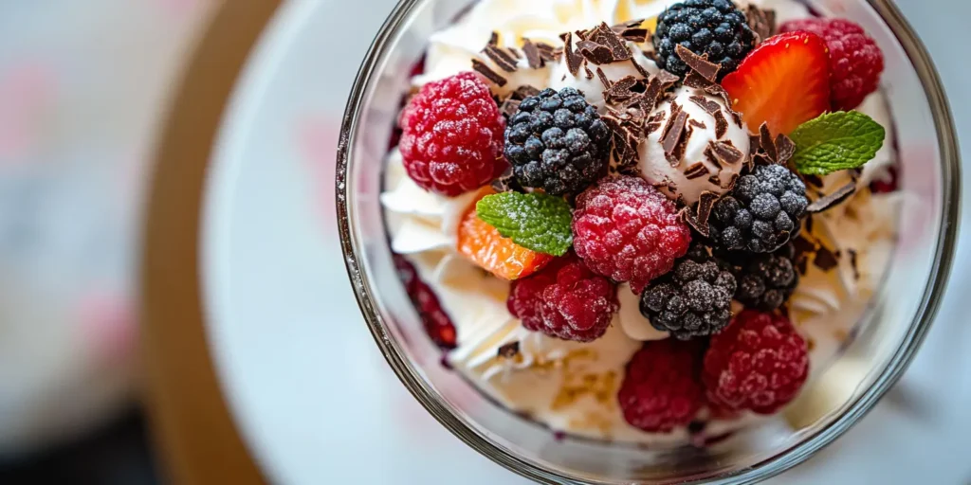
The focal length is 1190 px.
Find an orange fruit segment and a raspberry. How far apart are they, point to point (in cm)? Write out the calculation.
Orange fruit segment: at (496, 249), depth ~ 23.1 cm
Raspberry: at (629, 231), depth ~ 21.2 cm
Offset in the image plane ~ 2.4 cm
Depth offset = 23.1 - 21.2 = 1.9 cm
Distance = sqrt(offset in the image plane**2 + depth offset**2) = sqrt(2.4**2 + 1.9**2) = 3.1 cm
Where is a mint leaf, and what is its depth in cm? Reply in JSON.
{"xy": [836, 143], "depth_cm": 22.9}
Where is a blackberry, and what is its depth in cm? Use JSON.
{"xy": [558, 142], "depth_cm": 21.5}
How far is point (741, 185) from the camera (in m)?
0.221
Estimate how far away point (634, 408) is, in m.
0.249
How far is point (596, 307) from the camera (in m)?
0.221
